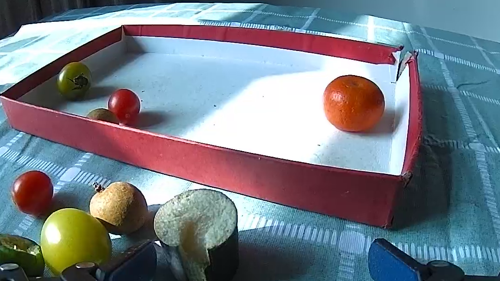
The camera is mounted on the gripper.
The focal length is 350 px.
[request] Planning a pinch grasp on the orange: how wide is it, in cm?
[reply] 4.2
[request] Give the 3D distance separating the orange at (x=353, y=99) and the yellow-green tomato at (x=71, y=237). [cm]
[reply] 18.6
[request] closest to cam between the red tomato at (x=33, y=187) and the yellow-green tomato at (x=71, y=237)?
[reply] yellow-green tomato
